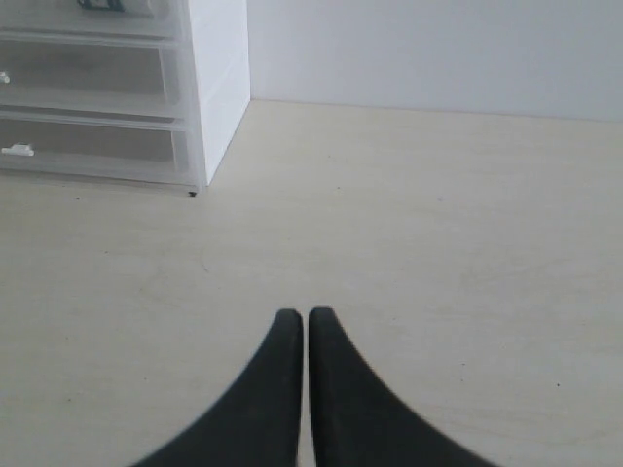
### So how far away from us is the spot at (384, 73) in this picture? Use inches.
about 25.5 inches

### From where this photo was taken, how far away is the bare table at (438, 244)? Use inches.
about 17.1 inches

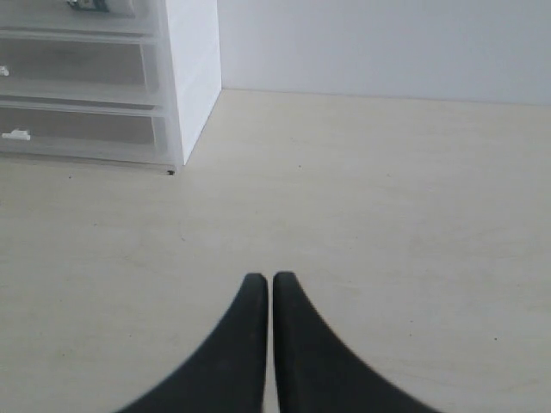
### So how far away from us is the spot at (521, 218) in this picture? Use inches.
about 17.2 inches

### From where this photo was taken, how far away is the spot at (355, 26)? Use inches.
about 24.1 inches

